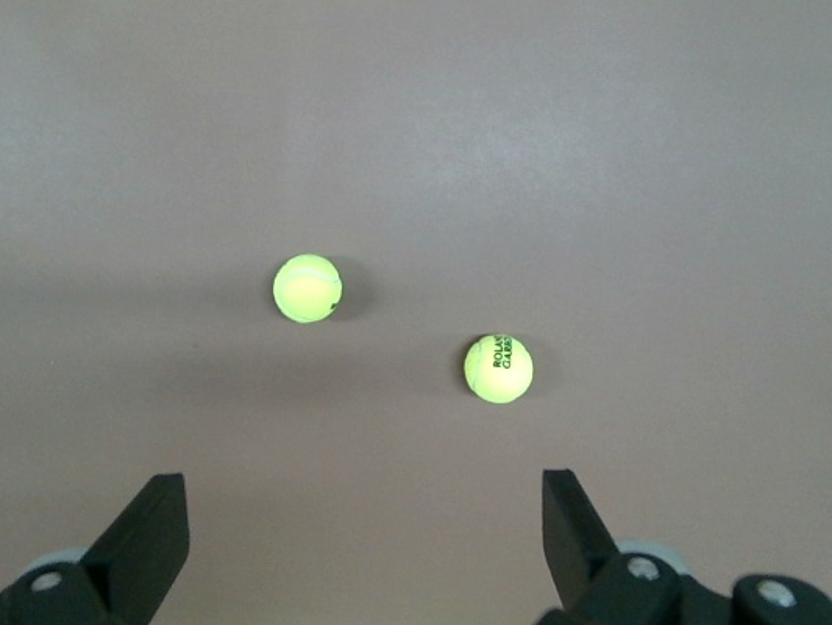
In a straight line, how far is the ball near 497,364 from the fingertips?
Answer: approx 43.8 centimeters
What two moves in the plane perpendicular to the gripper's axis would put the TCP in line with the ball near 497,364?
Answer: right by 10.4 centimeters, down by 8.9 centimeters
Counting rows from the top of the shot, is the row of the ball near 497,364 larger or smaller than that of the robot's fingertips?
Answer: smaller
